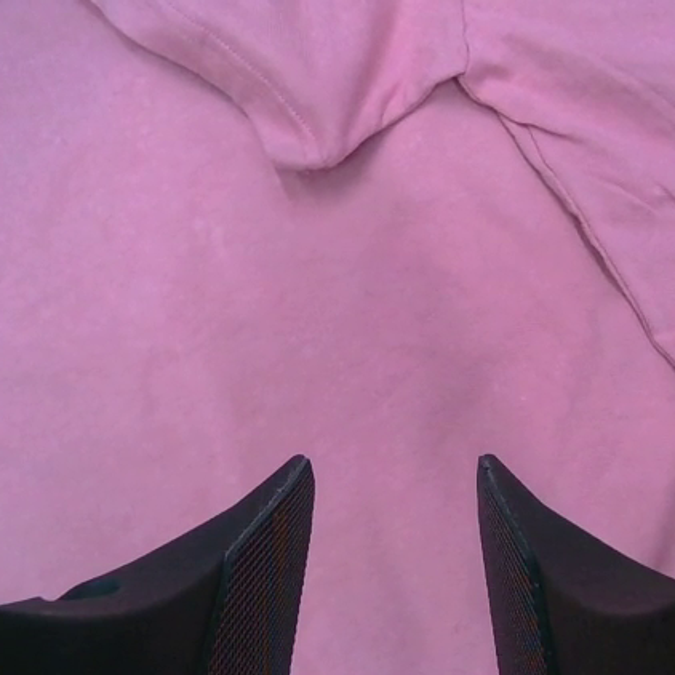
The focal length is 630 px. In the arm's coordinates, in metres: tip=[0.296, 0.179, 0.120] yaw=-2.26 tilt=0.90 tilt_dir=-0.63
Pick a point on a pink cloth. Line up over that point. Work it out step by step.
Pink cloth: pixel (389, 240)
Going straight down, the gripper lands at: (420, 442)
Offset right in the image ≈ -0.011 m
Offset up in the image ≈ 0.080 m
Image right, in the arm's axes = (cos(yaw), sin(yaw)) = (cos(-2.26), sin(-2.26)) = (-0.636, -0.772)
Image up, in the arm's axes = (-sin(yaw), cos(yaw)) = (0.772, -0.636)
Move = offset right * image right + offset up * image up = -0.011 * (-0.636, -0.772) + 0.080 * (0.772, -0.636) = (0.069, -0.042) m
New position = tip + move = (0.296, 0.179) + (0.069, -0.042) = (0.365, 0.137) m
Length of the move = sqrt(0.069^2 + (-0.042)^2) = 0.081 m
Lined up before moving (within 0.02 m)? 0.081 >= 0.02, so no
